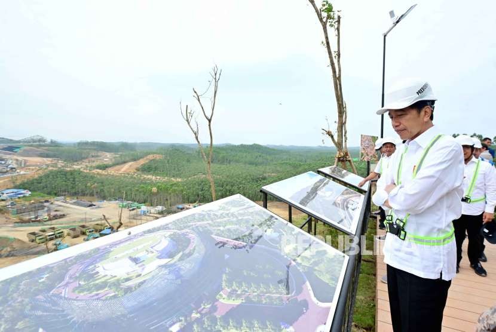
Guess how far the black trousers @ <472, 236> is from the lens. around 11.0 feet
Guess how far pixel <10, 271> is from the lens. around 4.9 feet
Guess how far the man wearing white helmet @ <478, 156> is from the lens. around 11.4 feet
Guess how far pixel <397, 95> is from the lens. around 5.4 feet
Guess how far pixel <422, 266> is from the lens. around 5.4 feet
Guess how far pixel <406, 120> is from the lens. around 5.6 feet
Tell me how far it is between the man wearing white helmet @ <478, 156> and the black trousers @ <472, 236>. around 3.3 feet
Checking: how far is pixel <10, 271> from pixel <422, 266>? around 7.8 feet
